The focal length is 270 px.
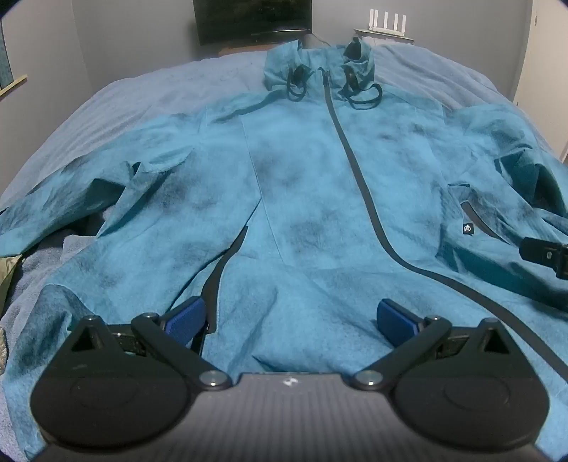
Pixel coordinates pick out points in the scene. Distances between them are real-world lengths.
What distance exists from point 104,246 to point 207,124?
0.296 meters

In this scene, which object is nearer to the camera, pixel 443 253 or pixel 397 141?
pixel 443 253

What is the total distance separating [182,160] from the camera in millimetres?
349

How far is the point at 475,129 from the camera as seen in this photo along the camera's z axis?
0.400 m

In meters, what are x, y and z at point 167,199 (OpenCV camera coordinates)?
(-0.153, -0.052, 0.320)

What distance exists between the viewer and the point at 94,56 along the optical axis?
1.392 meters

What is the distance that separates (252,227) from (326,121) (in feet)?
0.916

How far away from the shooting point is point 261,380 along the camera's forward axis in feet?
0.201

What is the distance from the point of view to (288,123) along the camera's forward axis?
1.459 feet

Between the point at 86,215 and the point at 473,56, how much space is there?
8.696 ft

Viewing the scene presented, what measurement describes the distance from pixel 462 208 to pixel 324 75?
0.429 metres

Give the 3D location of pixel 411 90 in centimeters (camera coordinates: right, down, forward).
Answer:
(34.5, -40.2, 57.4)

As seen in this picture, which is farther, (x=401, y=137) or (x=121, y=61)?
(x=121, y=61)

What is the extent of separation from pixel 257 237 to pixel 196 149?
18.2 centimetres

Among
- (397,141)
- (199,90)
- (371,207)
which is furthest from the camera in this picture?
(199,90)

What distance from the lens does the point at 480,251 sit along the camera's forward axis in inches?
9.06

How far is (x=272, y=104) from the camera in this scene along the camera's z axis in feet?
1.575

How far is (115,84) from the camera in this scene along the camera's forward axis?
848 mm

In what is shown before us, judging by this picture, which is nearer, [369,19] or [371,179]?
[371,179]

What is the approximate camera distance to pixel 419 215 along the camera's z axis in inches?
12.67

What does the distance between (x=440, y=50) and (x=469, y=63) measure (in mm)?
324

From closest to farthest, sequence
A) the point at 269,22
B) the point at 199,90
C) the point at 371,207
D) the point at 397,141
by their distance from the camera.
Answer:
the point at 371,207, the point at 397,141, the point at 199,90, the point at 269,22

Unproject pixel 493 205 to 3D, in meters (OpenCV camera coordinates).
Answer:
(0.308, -0.049, 0.295)
